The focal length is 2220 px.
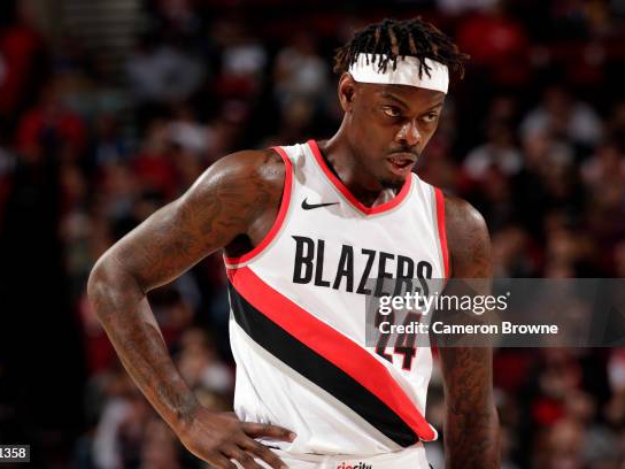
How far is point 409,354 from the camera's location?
692 cm

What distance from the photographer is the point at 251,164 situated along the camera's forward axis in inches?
268

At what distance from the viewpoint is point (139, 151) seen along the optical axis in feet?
69.1

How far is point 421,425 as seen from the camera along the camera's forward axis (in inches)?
271

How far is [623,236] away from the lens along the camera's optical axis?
673 inches

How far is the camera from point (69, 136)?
20896mm

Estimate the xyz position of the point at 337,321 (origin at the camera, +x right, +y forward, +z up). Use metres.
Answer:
(0.07, 6.69, -0.26)

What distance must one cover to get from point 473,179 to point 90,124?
18.2 feet

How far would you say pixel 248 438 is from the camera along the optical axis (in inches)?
246

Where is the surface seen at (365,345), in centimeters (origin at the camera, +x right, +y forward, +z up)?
(16, 673, -34)

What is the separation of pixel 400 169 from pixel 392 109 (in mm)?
199

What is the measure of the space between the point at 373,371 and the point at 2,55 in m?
17.3

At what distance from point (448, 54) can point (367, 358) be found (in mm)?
1014

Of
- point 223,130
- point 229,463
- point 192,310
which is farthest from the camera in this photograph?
point 223,130

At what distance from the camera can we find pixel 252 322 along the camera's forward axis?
677cm

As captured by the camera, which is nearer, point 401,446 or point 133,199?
point 401,446

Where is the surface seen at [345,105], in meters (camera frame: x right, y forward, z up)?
(0.11, 7.16, 0.42)

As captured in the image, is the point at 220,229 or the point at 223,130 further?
the point at 223,130

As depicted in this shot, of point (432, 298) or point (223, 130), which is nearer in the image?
point (432, 298)

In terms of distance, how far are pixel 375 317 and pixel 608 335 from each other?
5.89 metres

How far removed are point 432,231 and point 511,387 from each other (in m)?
8.45

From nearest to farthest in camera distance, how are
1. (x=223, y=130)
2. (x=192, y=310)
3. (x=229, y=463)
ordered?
1. (x=229, y=463)
2. (x=192, y=310)
3. (x=223, y=130)

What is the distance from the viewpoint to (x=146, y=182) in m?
18.9
